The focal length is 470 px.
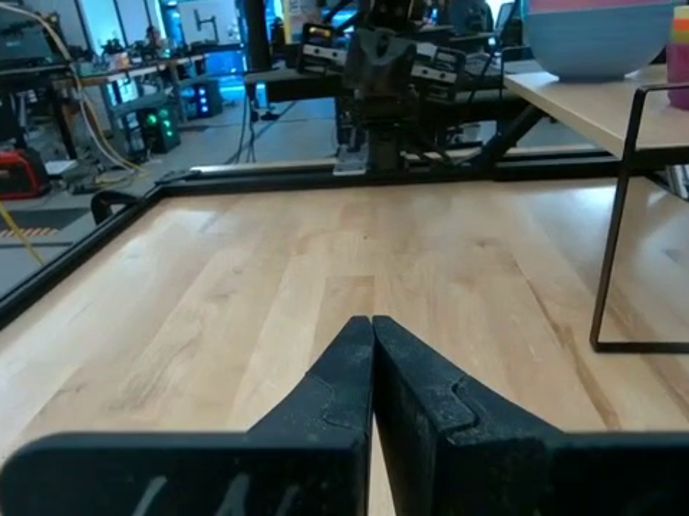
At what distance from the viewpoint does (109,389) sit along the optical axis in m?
0.337

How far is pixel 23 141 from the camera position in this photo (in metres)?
3.675

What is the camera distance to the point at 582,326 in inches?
14.41

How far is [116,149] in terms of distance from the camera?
13.962ft

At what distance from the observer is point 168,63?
14.362 ft

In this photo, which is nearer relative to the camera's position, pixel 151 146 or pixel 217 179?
pixel 217 179

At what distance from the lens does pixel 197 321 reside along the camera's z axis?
41.3cm

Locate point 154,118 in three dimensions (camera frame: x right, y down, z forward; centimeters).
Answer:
(-182.8, -134.3, 440.6)

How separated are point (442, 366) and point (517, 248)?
0.444m

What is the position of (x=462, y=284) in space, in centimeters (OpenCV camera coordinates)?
(11.0, 2.5, 43.6)

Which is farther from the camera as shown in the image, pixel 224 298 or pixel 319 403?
pixel 224 298

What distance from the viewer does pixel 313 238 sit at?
1.824 ft

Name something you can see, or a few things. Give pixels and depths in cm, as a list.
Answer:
- blue bowl [599, 36]: 46.5 cm

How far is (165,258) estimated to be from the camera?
0.537 m

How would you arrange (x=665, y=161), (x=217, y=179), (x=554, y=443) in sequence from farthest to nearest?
(x=217, y=179), (x=665, y=161), (x=554, y=443)

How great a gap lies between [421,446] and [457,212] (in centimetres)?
55.1

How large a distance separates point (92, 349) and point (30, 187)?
3966mm

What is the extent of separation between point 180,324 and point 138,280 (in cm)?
11.7
